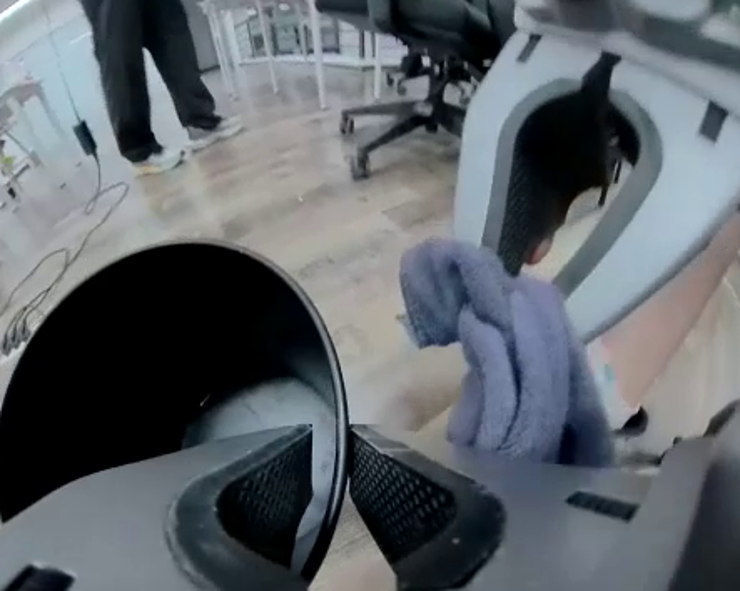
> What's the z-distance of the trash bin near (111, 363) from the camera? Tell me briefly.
The trash bin near (111, 363) sits about 123 mm away.
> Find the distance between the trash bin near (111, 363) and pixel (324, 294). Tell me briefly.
Close to 334 mm.
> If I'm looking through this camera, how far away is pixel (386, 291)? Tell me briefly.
448 mm, roughly.
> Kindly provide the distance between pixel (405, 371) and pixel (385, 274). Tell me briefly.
I get 187 mm.
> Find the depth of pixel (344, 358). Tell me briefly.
The depth is 366 mm.
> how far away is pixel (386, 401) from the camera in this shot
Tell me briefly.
333 mm from the camera.
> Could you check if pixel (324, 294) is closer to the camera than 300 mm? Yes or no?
No
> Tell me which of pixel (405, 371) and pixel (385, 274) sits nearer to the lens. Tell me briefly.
Looks like pixel (405, 371).
